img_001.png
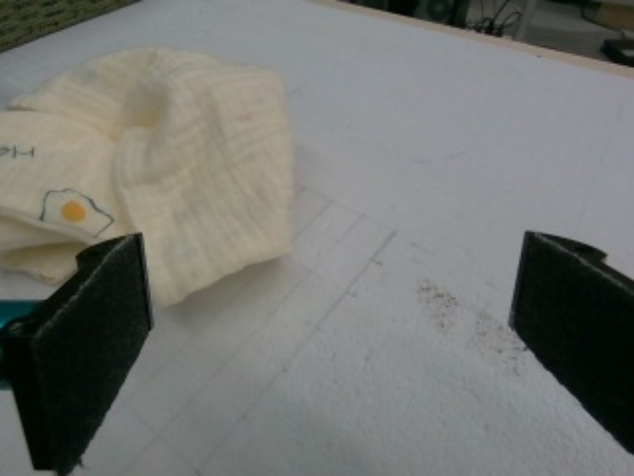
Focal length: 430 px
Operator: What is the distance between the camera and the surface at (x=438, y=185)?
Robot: ~25.5 cm
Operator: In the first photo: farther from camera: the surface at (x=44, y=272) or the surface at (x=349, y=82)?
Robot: the surface at (x=349, y=82)
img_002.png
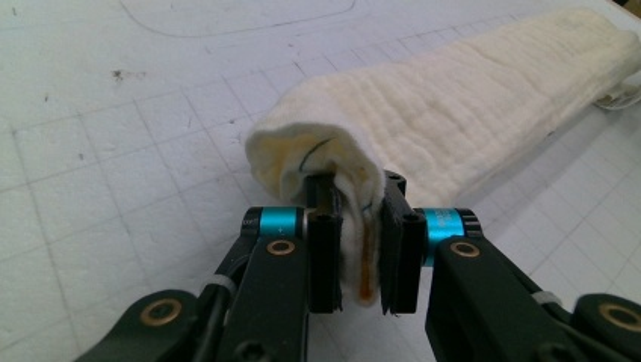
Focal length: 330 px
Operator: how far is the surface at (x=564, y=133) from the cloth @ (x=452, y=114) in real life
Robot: ~11.7 cm
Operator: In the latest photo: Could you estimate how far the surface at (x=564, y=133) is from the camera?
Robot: ~19.7 cm
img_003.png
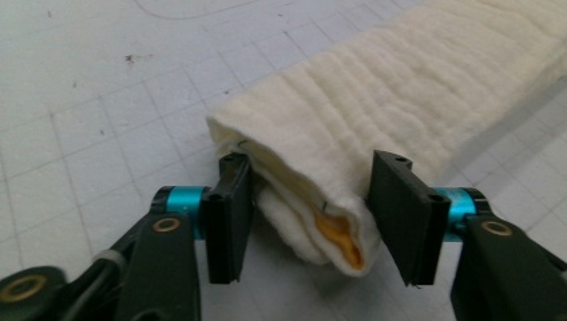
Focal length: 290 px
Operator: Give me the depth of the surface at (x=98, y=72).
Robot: ~13.7 cm
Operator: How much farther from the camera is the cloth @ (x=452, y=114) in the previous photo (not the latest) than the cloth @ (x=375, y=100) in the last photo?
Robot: 2.8 cm
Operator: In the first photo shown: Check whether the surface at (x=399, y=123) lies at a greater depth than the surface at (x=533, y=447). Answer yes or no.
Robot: yes
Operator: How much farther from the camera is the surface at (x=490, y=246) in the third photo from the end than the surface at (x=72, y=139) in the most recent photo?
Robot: 10.4 cm
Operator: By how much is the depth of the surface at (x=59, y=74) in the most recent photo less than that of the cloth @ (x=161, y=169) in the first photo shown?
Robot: 5.5 cm
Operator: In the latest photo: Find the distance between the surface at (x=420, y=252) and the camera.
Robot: ~6.5 cm
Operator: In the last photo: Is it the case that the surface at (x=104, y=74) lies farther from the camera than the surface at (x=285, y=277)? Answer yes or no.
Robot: yes
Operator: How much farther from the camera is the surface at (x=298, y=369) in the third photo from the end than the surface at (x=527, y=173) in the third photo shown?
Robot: 4.4 cm
